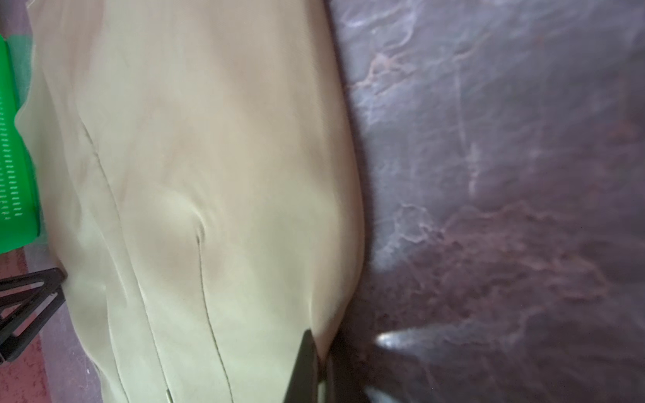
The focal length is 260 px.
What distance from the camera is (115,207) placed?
15.6cm

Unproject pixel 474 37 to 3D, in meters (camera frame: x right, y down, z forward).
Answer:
(0.037, -0.038, 0.064)

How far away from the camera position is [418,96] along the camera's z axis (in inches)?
2.85

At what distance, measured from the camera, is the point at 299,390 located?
0.220ft

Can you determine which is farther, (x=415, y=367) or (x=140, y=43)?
(x=140, y=43)

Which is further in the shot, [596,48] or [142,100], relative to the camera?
[142,100]

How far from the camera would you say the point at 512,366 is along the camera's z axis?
0.222 ft

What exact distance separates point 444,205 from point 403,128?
23mm

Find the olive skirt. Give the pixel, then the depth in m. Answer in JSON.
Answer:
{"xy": [199, 172], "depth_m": 0.106}

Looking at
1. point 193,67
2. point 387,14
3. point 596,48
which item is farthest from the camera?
point 193,67

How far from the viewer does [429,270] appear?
0.251ft

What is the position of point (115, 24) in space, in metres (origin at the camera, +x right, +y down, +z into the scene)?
(-0.107, -0.085, 0.130)

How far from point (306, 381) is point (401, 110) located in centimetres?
7.5

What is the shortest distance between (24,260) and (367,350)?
72.2 cm

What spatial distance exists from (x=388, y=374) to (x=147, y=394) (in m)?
0.175

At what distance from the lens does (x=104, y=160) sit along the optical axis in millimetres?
158

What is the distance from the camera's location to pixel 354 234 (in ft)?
0.283

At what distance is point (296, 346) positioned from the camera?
0.338ft
